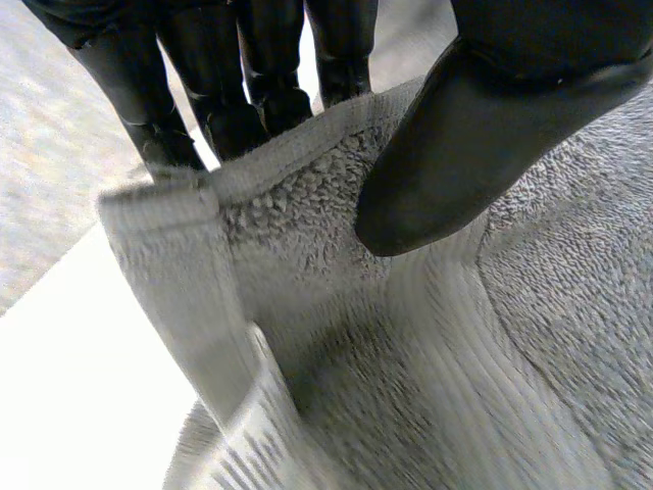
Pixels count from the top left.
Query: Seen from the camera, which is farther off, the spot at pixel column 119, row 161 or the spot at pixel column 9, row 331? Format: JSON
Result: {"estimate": "spot at pixel column 119, row 161"}
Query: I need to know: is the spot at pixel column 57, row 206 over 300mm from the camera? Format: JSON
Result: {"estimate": true}
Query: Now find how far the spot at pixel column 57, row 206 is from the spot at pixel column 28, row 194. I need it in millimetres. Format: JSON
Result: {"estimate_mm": 36}
